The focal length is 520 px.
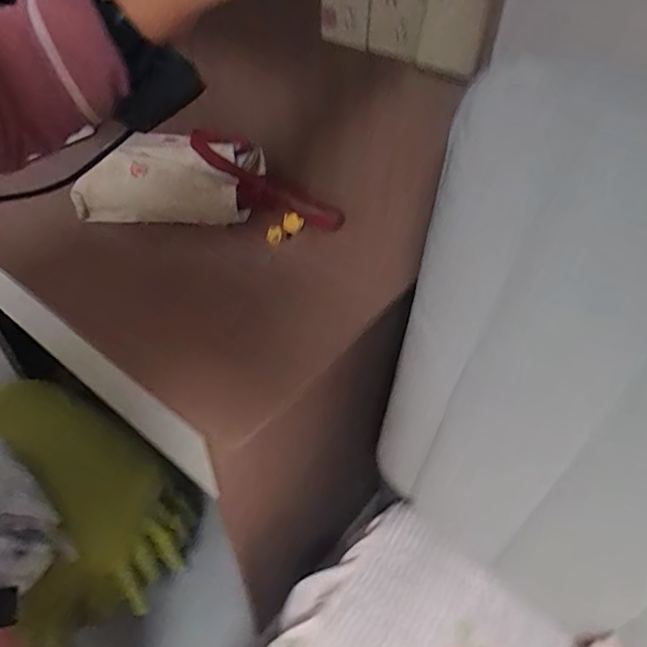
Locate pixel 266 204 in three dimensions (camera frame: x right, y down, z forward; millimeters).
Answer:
(-101, -211, 923)

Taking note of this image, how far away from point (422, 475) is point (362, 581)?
0.639 feet

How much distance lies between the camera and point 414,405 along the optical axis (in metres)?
0.723

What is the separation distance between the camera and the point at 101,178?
887mm

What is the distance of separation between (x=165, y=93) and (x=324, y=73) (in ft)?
1.582

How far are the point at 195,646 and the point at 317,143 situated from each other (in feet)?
3.842

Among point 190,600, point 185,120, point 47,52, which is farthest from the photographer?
point 190,600

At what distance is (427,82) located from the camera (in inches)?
27.68

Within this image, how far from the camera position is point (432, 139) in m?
0.720

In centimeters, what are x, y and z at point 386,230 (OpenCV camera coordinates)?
(10.3, -15.3, 85.4)

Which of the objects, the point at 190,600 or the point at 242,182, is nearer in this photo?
the point at 242,182

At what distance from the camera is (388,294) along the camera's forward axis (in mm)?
757

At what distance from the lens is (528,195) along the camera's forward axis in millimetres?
511

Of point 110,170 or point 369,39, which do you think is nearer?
point 369,39

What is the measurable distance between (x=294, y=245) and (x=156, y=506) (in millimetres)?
554

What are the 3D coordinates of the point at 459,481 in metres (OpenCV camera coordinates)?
(0.190, 0.219, 0.722)

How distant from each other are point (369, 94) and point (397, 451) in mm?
540

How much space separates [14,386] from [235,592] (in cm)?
72.7

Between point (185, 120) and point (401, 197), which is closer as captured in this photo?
point (401, 197)

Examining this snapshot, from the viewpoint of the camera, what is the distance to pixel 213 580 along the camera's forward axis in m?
1.287

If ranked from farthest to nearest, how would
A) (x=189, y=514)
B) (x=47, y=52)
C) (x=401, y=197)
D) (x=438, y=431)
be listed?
(x=189, y=514)
(x=401, y=197)
(x=438, y=431)
(x=47, y=52)

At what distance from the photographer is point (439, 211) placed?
0.594 metres

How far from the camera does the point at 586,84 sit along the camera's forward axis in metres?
0.462
